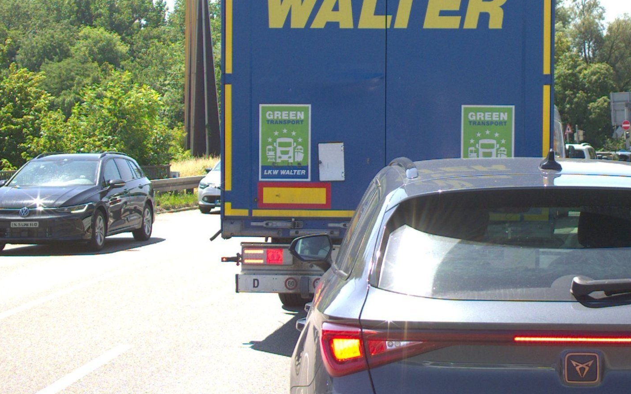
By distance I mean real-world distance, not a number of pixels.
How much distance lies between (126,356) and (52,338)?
1.29 meters

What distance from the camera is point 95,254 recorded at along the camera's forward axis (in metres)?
21.7

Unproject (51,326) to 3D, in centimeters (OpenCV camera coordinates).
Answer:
(-225, 110, 1302)

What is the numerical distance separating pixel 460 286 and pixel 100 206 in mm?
18573

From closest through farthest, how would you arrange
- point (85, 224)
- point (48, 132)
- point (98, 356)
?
point (98, 356) → point (85, 224) → point (48, 132)

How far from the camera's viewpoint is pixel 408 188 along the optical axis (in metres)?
5.39

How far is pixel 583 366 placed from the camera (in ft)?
13.9

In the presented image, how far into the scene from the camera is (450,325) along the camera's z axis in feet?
14.1

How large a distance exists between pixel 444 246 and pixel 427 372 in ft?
1.62

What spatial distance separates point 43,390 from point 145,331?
10.4 feet

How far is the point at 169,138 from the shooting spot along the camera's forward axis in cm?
4586

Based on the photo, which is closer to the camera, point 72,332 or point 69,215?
point 72,332

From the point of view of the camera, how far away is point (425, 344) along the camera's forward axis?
4214mm

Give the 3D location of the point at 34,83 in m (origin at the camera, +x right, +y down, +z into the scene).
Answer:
(-8.70, -3.49, 47.21)

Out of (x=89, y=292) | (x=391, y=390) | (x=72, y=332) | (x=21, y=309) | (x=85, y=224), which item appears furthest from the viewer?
(x=85, y=224)

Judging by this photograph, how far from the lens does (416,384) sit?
4316 mm

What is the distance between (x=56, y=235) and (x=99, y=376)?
12.7 meters

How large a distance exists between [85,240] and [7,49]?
26.8m

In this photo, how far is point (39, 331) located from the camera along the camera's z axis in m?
12.7

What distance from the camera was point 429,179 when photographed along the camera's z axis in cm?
555

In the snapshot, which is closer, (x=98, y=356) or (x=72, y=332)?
(x=98, y=356)

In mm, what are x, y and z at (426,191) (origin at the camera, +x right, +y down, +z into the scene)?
(364, -17, 4994)

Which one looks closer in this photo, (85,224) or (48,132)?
(85,224)
